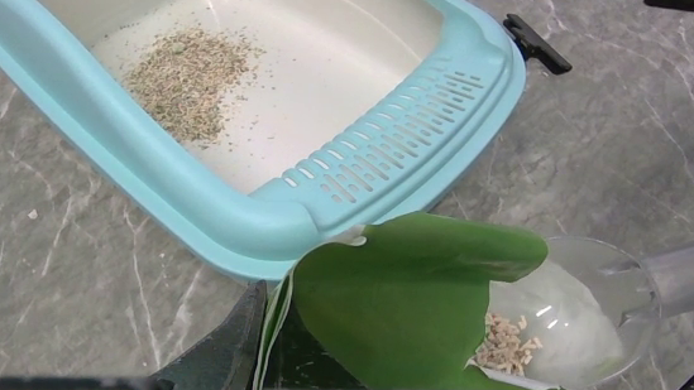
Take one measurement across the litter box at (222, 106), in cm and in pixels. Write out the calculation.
Actual size ≈ 37.5 cm
Endpoints: (38, 106), (513, 106)
Apparent size = 513 − 38 = 475 px
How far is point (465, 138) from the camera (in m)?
0.353
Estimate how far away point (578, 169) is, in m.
0.460
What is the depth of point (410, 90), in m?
0.382
